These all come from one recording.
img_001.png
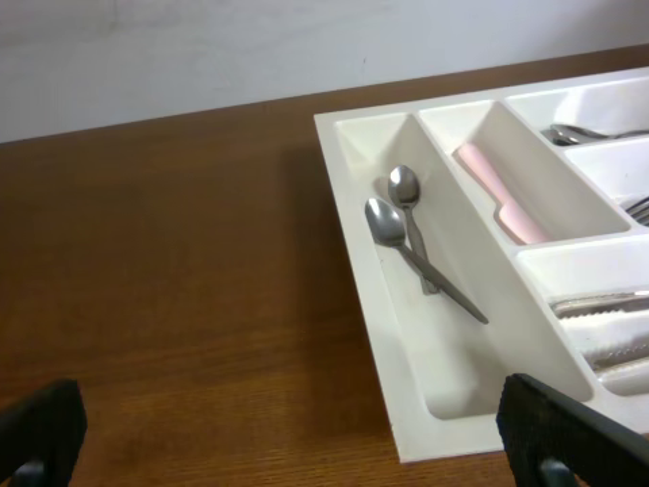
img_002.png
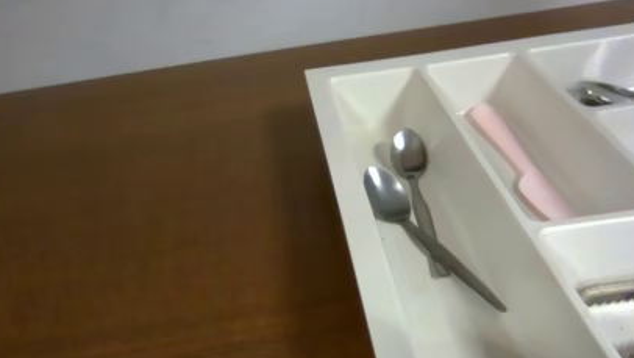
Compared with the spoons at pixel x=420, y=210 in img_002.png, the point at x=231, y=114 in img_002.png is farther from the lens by 139 millimeters.
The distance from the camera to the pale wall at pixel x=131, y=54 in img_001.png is 535 millimeters.
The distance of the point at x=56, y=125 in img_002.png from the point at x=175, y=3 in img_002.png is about 186 millimeters.
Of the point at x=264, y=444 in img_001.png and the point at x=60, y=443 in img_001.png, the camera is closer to the point at x=60, y=443 in img_001.png.
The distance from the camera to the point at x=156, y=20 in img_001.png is 517 millimeters.
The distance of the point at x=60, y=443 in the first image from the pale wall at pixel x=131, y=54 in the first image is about 564 millimeters.
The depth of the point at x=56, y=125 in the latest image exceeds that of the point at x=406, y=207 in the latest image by 163 millimeters.
